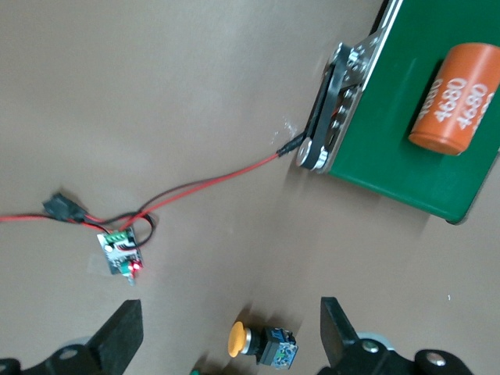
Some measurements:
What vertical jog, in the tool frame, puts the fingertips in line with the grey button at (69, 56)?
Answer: grey button not found
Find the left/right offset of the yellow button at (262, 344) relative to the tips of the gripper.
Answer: 2.1 centimeters right
